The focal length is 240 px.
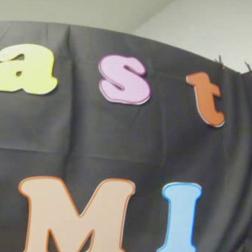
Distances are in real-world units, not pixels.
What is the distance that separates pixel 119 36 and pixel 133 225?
35.85 inches

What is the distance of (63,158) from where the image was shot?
717 millimetres

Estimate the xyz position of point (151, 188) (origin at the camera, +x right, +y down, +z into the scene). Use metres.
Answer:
(0.097, 0.231, 0.795)

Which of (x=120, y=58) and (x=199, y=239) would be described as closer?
(x=199, y=239)

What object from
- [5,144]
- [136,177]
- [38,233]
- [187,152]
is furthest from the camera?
[187,152]

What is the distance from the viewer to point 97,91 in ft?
2.851

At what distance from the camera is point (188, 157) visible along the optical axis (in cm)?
90.4

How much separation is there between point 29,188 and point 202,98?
2.815 feet

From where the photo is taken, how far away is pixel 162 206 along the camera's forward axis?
0.784m

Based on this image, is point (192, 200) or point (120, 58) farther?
point (120, 58)

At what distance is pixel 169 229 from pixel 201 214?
161mm

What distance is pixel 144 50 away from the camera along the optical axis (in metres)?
1.074

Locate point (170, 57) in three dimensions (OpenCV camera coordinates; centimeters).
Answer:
(25.1, -38.4, 111.2)

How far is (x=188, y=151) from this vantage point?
0.912m

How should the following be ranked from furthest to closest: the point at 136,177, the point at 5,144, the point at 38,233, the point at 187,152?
the point at 187,152, the point at 136,177, the point at 5,144, the point at 38,233

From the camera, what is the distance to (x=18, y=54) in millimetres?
841

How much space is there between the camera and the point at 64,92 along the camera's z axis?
82.3 centimetres

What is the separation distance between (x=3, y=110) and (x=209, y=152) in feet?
2.657

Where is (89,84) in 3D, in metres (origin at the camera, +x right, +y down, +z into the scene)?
(-0.124, -0.174, 0.871)

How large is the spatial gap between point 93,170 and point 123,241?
0.929ft

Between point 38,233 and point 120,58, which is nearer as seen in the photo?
point 38,233

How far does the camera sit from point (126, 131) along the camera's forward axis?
839 mm

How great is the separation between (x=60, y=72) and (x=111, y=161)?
16.28 inches
